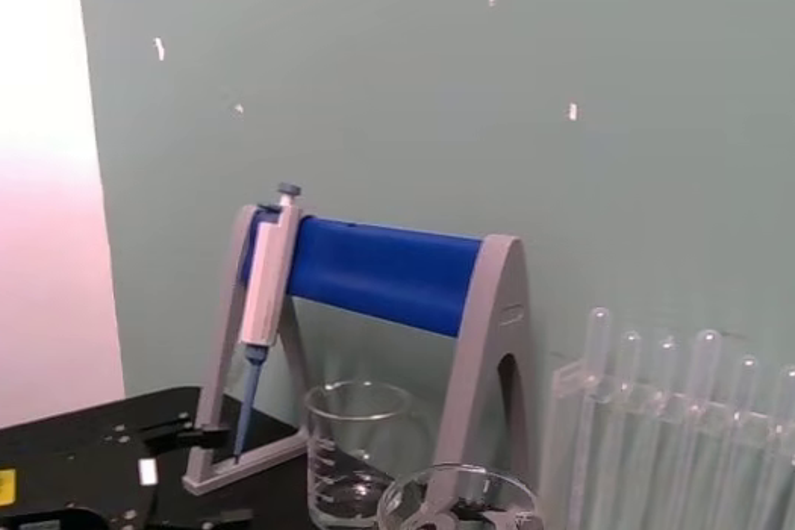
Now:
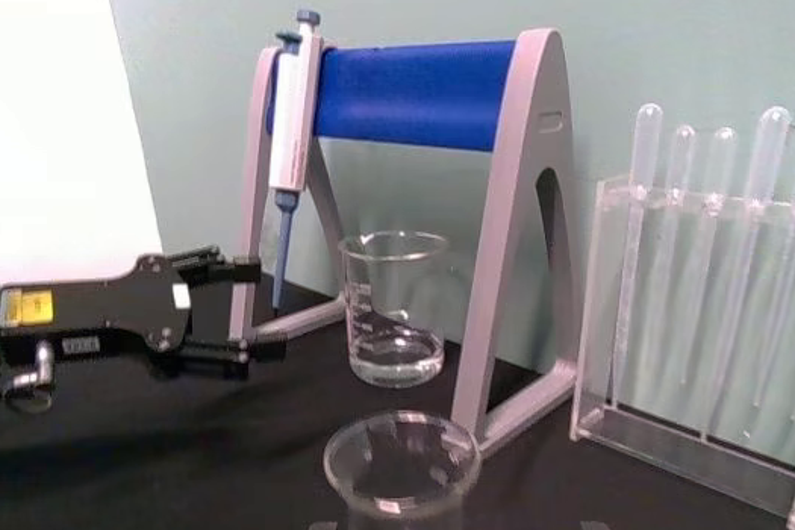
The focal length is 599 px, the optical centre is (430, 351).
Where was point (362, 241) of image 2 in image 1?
[327, 389]
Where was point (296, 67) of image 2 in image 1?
[274, 235]
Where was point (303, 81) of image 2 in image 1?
[280, 247]
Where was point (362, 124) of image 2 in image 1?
[335, 292]
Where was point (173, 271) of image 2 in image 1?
[140, 442]
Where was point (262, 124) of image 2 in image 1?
[237, 278]
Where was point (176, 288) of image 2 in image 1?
[143, 463]
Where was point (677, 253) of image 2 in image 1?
[626, 431]
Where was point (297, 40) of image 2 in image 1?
[277, 210]
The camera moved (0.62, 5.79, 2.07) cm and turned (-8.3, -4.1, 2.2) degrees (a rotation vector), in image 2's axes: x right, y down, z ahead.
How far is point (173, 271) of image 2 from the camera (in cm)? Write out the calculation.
Same point in image 1: (140, 442)
Lens distortion: small
Without the rotation = (140, 442) rotated by (8.3, 4.1, -2.2) degrees = (196, 363)
Shift in y = 363 − 271 = 92 px
Pixels from centre = 363 − 351 = 12 px
Depth = (focal length × move down − pixels from centre × move ahead) ÷ shift = (599 × 5.79 − 12 × 2.07) ÷ 92 = (3468.21 − 24.84) ÷ 92 = 3443.37 ÷ 92 = 37.4 cm
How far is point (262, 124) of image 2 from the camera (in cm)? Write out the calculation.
Same point in image 1: (237, 278)
Lens distortion: small
Without the rotation = (237, 278) rotated by (8.3, 4.1, -2.2) degrees = (274, 197)
Shift in y = 197 − 124 = 73 px
Pixels from centre = 197 − 351 = -154 px
Depth = (focal length × move down − pixels from centre × move ahead) ÷ shift = (599 × 5.79 − (-154) × 2.07) ÷ 73 = (3468.21 − (-318.78)) ÷ 73 = 3786.99 ÷ 73 = 51.9 cm
